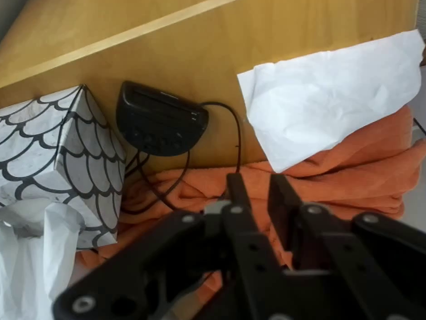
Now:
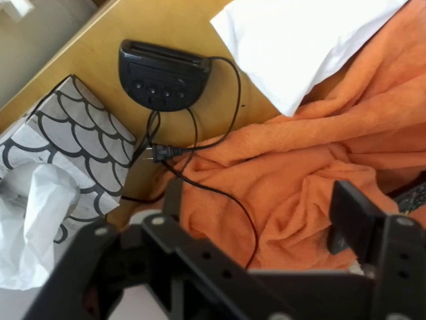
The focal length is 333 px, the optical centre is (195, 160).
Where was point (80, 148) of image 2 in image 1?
[92, 185]
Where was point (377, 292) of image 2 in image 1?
on the gripper
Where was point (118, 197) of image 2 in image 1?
[115, 232]
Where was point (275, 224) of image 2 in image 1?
hidden
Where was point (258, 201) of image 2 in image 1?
hidden
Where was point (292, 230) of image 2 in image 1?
hidden
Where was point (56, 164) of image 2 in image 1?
[70, 205]
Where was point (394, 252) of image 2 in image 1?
on the gripper
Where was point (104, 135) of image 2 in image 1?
[107, 160]
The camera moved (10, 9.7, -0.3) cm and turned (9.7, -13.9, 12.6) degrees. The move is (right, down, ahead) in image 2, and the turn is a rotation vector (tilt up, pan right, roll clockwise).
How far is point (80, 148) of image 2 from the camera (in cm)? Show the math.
Match in image 1: (92, 185)
Lens distortion: small
Corrected for the turn = (92, 185) rotated by (-9.7, 13.9, -12.6) degrees = (187, 254)
Shift in x = 187 - 80 = 107 px
Pixels from centre = 187 - 195 = -8 px
Depth = (focal length * move right - pixels from centre * move ahead) / shift = (333 * 10 - (-8) * (-0.3)) / 107 = (3330 - 2.4) / 107 = 3327.6 / 107 = 31.1 cm
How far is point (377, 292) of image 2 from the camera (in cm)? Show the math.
Match in image 1: it moves with the camera, so can't triangulate
Depth by eye ≈ 7.7 cm
